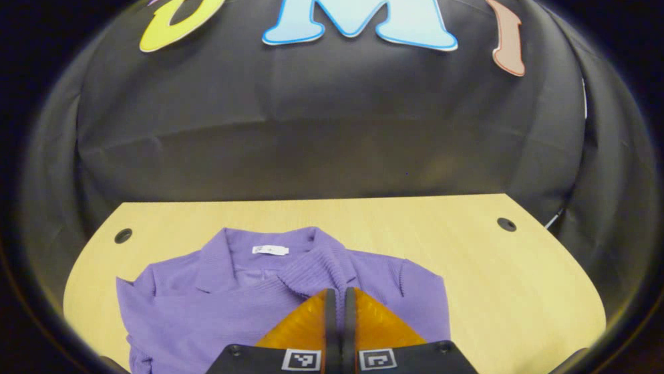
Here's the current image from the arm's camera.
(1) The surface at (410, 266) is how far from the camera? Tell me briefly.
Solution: 274 mm.
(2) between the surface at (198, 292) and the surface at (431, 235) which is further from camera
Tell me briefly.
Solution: The surface at (431, 235) is farther.
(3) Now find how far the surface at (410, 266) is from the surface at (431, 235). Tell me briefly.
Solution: Close to 116 mm.
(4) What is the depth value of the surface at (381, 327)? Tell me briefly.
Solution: Roughly 86 mm from the viewpoint.
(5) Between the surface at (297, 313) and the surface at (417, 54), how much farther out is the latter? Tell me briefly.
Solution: The surface at (417, 54) sits 228 mm further back.
